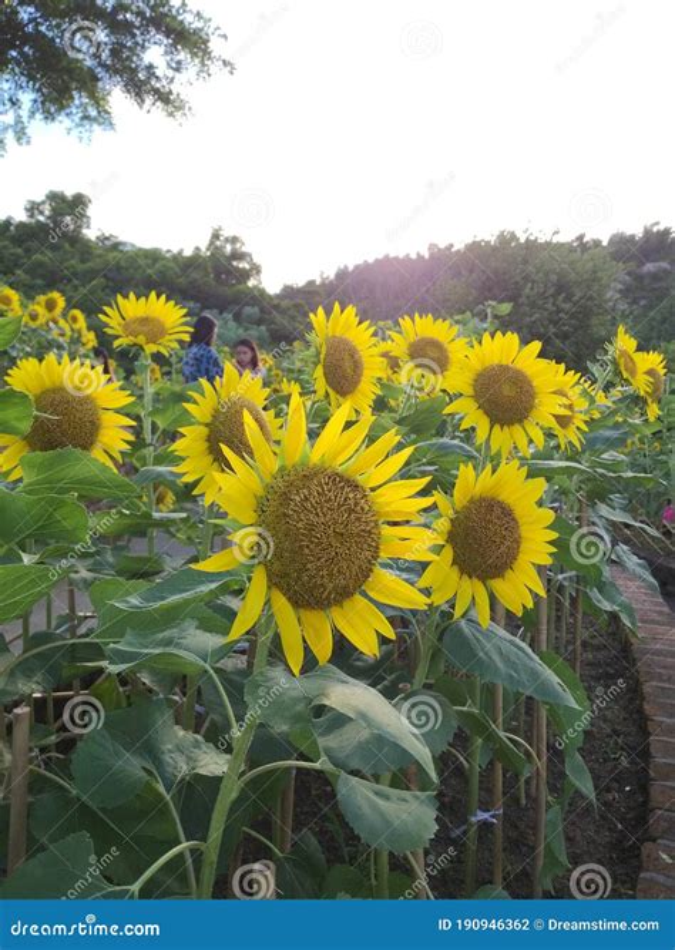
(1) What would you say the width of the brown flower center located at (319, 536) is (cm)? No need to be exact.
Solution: About 12 cm.
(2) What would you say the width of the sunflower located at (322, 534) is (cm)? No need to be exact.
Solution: About 23 cm.
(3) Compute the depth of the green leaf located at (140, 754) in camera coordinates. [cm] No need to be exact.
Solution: 125 cm or so.
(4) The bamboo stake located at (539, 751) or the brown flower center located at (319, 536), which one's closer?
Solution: Should be the brown flower center.
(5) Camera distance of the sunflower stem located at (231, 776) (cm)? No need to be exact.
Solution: It's roughly 115 cm from the lens.
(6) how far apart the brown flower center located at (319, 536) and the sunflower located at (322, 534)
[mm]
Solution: Roughly 3 mm in a straight line.
